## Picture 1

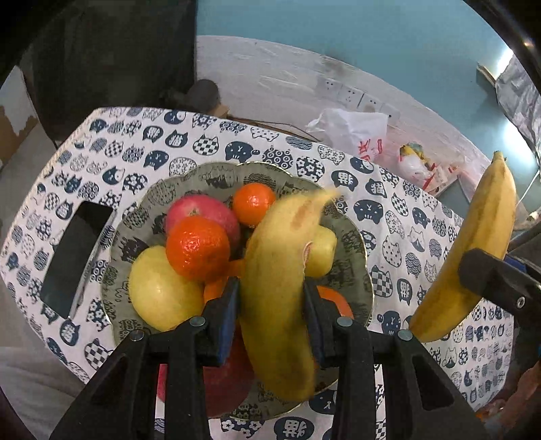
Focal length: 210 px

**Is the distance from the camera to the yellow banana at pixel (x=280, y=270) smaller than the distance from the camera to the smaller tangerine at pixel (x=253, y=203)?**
yes

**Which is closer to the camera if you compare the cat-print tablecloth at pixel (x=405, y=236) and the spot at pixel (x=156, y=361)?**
the spot at pixel (x=156, y=361)

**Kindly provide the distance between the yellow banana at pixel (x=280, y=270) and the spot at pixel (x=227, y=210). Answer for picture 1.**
10.8cm

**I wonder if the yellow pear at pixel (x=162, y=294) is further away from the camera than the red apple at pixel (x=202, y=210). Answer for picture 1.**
no

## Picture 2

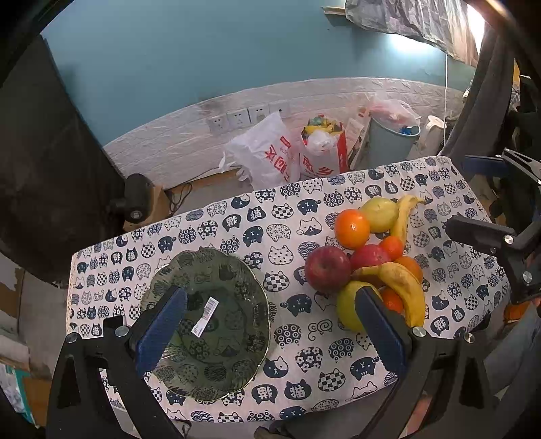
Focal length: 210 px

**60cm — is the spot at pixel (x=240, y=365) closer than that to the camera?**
yes

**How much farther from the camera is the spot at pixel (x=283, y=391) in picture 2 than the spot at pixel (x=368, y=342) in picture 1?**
16.7cm

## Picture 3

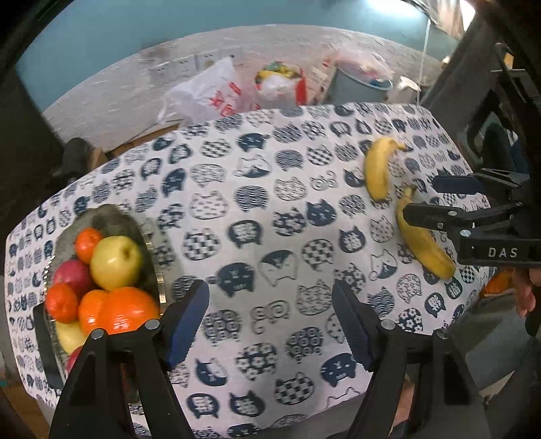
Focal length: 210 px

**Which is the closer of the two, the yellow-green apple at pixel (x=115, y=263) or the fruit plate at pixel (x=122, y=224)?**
the yellow-green apple

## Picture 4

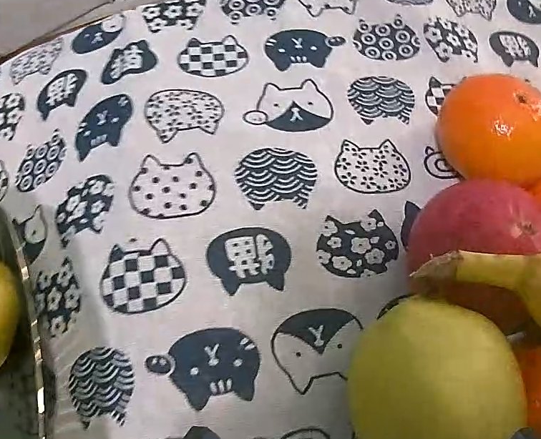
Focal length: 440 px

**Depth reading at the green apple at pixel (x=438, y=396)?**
12.4cm

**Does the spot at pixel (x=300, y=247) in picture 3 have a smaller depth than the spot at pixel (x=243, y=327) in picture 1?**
no

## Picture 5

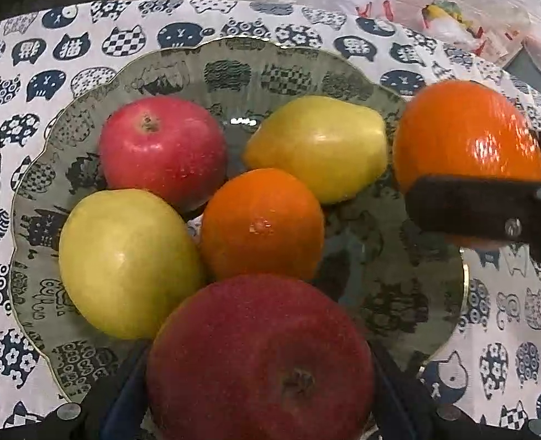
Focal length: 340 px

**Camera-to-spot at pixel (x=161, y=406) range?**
7.3cm

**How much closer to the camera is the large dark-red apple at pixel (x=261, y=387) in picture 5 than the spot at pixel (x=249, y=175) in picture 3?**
19.2cm

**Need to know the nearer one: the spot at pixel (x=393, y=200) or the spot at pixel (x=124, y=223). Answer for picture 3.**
the spot at pixel (x=124, y=223)

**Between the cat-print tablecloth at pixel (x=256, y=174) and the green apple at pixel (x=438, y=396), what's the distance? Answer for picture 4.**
13.9cm

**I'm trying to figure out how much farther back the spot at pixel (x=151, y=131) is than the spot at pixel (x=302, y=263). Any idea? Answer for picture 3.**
49.3cm

